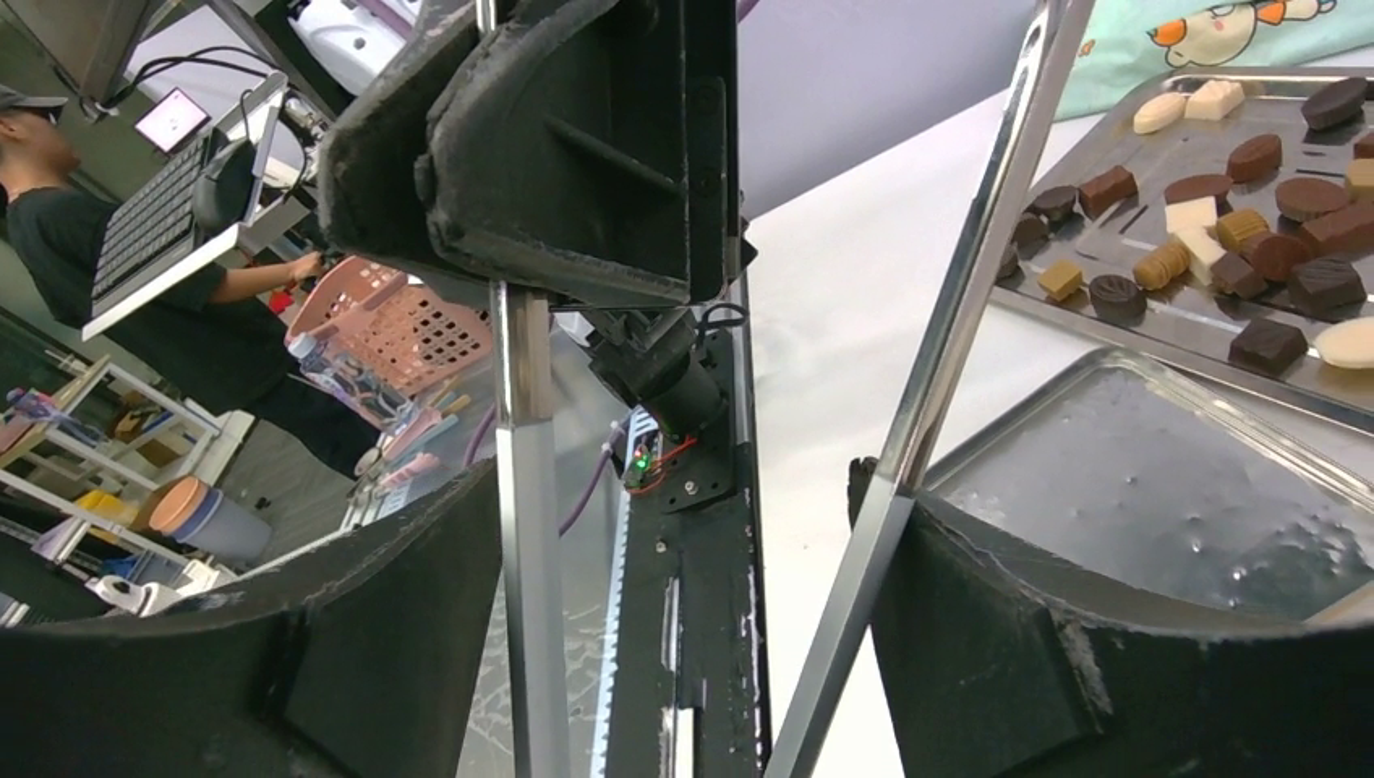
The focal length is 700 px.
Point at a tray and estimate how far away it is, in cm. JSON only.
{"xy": [1194, 320], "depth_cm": 42.8}
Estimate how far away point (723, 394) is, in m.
0.62
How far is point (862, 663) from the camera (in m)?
0.41
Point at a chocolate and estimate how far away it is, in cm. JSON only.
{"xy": [1266, 347], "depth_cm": 38.1}
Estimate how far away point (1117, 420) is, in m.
0.41
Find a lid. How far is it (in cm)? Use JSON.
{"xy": [179, 503], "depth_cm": 285.1}
